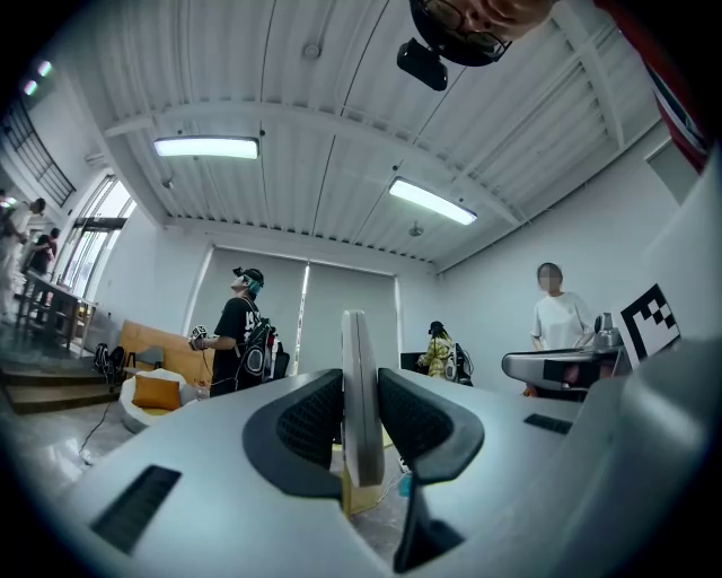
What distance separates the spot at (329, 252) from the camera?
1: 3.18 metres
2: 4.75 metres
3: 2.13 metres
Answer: 1
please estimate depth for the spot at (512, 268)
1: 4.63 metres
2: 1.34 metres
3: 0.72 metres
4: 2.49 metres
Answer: 4
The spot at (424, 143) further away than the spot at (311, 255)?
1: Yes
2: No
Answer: 2
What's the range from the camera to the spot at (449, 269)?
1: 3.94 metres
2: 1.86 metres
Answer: 1
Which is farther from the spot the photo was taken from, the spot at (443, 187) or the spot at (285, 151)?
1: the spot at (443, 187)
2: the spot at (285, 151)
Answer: 1
